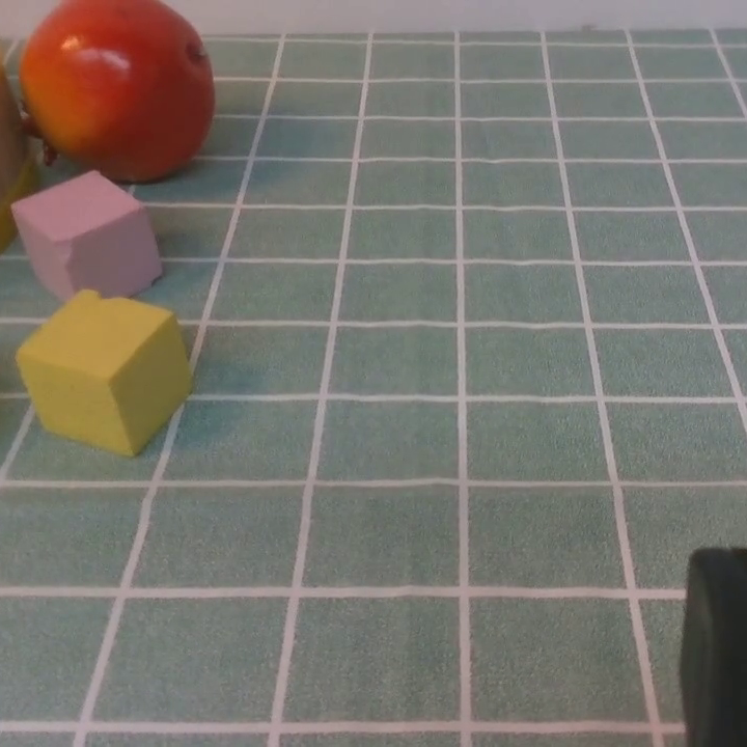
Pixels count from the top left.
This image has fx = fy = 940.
> If the camera panned left, would the yellow cube at pixel (104, 359)'s distance from the centre of the view grow?
No
> Trimming one side off the image so that the yellow cube at pixel (104, 359) is cut out, which side goes, the left or right?
Left
